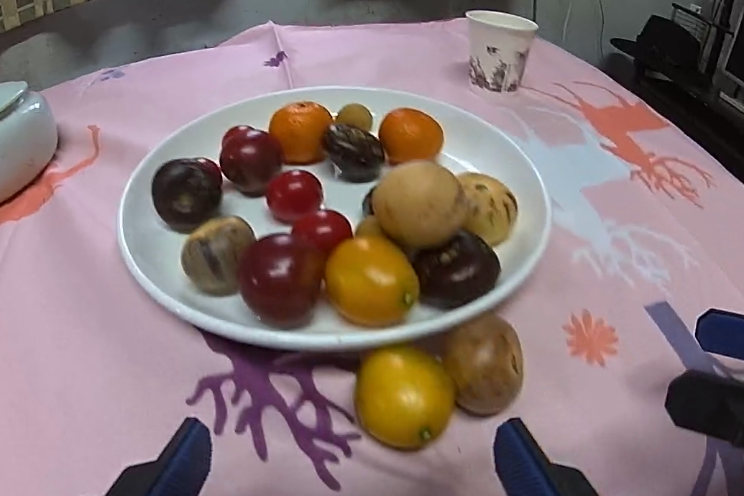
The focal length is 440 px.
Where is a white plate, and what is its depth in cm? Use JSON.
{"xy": [523, 185], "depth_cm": 25.4}
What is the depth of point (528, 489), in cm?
8.9
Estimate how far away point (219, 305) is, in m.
0.201
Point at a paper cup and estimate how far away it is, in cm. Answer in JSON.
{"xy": [498, 52], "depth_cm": 35.3}
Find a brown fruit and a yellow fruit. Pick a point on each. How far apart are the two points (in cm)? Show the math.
Brown fruit: at (481, 363), depth ≈ 16.8 cm
Yellow fruit: at (403, 396), depth ≈ 15.4 cm
Offset in the image plane ≈ 3.4 cm
Depth offset = 16.8 - 15.4 = 1.4 cm
Total distance = √(offset in the image plane² + depth offset²) = √(3.4² + 1.4²) = 3.7 cm
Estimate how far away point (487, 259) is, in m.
0.196
